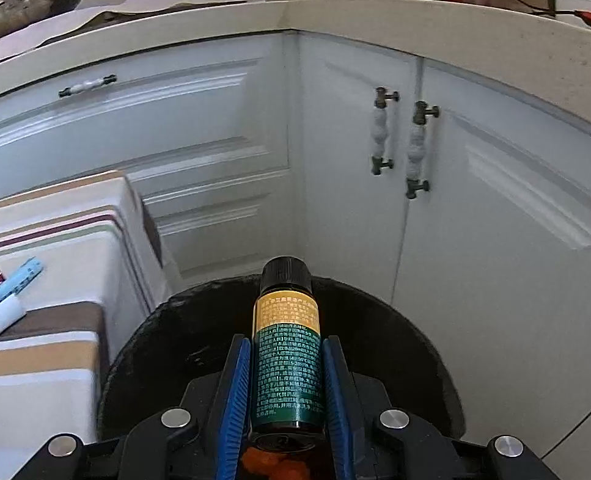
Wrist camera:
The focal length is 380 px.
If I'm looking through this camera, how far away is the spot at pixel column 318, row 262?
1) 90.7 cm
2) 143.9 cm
1
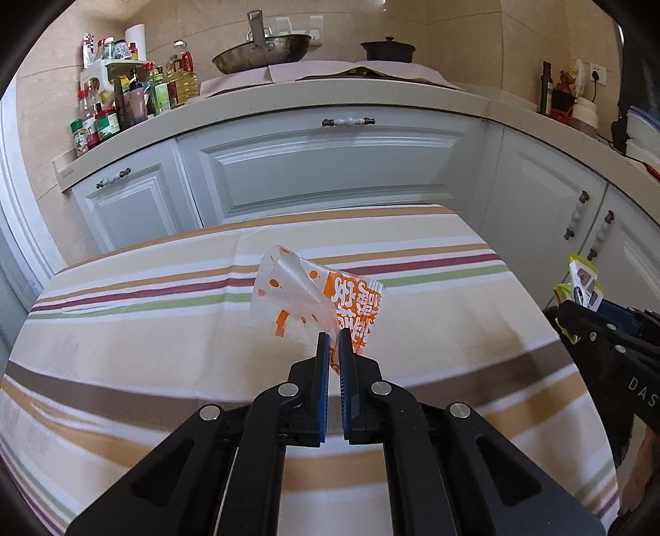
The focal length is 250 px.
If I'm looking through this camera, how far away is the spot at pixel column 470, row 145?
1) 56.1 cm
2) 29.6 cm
1
